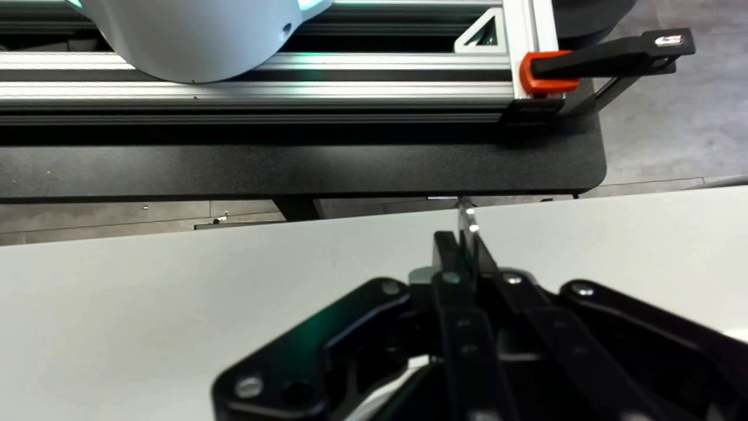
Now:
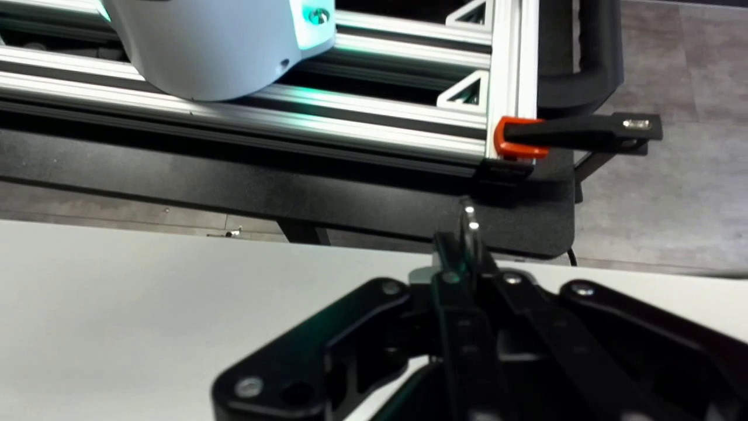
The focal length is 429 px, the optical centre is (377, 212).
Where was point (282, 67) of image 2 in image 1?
[285, 33]
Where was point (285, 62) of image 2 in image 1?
[287, 27]
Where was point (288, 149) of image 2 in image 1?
[302, 122]
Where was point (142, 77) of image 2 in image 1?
[131, 65]
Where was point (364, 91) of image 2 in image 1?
[369, 47]
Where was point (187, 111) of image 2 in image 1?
[189, 97]
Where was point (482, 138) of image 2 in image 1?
[507, 79]
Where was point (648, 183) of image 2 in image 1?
[622, 105]
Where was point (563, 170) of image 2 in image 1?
[585, 101]
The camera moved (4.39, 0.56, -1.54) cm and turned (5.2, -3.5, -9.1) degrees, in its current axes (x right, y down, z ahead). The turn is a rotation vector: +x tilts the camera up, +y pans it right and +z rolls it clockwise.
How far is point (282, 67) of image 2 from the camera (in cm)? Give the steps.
In image 1: (285, 33)
Lens distortion: small
With the camera's turn undone = (285, 33) rotated by (-5.2, 3.5, 9.1) degrees = (340, 69)
Disparity in x = 340 - 282 = 58 px
Pixels from centre = 340 - 377 = -37 px
Depth = (focal length × move right - pixels from centre × move ahead) / disparity = (429 × 4.39 - (-37) × (-1.54)) / 58 = (1883.31 - 56.98) / 58 = 1826.33 / 58 = 31.5 cm
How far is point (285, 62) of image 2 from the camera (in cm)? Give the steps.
In image 1: (287, 27)
Lens distortion: small
With the camera's turn undone = (287, 27) rotated by (-5.2, 3.5, 9.1) degrees = (343, 64)
Disparity in x = 343 - 285 = 58 px
Pixels from centre = 343 - 377 = -34 px
Depth = (focal length × move right - pixels from centre × move ahead) / disparity = (429 × 4.39 - (-34) × (-1.54)) / 58 = (1883.31 - 52.36) / 58 = 1830.95 / 58 = 31.6 cm
